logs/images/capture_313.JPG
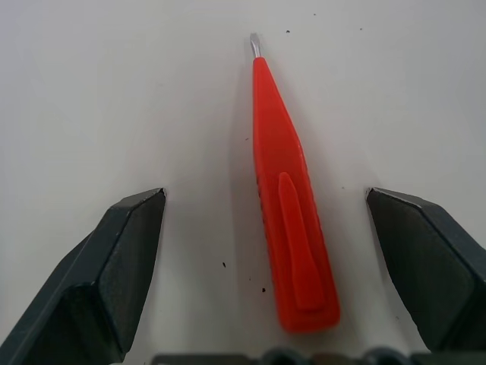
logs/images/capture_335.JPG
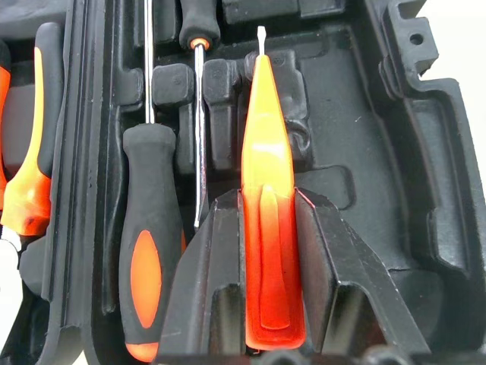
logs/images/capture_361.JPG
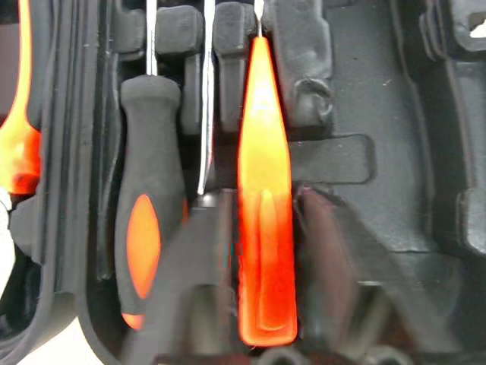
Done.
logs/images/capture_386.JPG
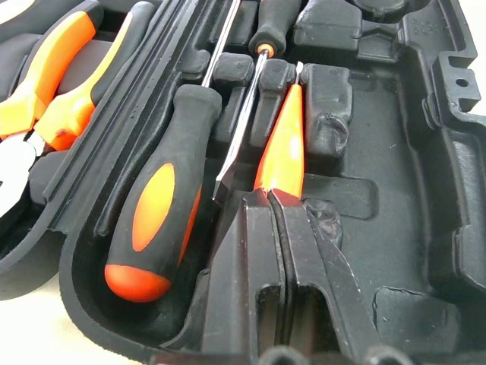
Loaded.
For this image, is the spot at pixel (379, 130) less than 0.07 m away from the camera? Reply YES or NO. NO.
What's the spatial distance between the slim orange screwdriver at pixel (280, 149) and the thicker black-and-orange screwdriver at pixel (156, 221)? ~0.053 m.
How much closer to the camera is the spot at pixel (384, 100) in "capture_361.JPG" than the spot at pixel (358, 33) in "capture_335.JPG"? 0.020 m.
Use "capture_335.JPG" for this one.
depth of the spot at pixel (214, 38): ~0.138 m.
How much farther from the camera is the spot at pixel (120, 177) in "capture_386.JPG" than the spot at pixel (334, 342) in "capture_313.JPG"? 0.024 m.
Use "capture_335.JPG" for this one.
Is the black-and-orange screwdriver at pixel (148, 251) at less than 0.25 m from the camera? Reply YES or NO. YES.
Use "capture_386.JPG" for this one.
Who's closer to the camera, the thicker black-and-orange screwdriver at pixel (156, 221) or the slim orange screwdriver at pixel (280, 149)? The thicker black-and-orange screwdriver.
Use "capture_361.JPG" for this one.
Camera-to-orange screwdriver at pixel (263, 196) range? ~0.093 m.
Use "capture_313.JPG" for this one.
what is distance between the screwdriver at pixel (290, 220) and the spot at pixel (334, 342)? ~0.037 m.
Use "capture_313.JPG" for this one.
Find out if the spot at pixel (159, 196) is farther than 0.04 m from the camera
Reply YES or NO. YES.
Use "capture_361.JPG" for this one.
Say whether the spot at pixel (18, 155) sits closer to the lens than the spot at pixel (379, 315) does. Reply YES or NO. NO.
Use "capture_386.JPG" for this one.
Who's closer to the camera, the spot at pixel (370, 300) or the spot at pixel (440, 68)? The spot at pixel (370, 300).
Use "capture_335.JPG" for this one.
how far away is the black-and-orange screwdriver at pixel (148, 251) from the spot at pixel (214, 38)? ~0.099 m.
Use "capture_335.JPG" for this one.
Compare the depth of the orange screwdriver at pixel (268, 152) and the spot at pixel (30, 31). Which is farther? The spot at pixel (30, 31).
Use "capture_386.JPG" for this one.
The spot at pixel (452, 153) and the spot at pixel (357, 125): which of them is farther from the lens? The spot at pixel (357, 125).
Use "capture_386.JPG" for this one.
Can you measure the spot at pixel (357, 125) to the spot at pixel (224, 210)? ~0.080 m.
